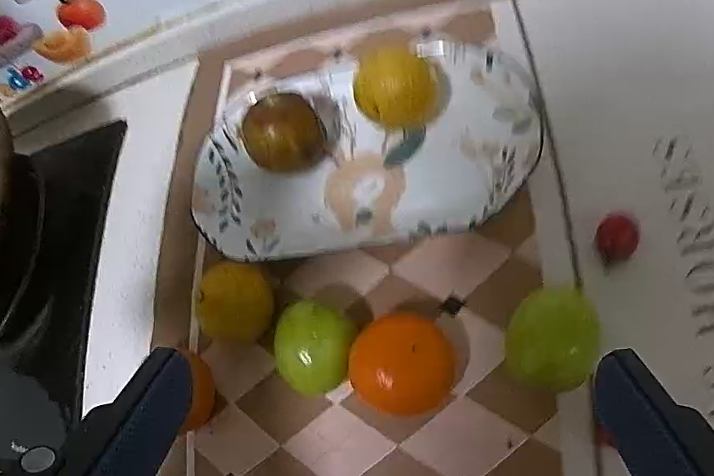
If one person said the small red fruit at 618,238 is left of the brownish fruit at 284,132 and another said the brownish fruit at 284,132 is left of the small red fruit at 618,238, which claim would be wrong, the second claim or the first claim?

the first claim

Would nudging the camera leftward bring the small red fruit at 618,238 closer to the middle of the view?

no

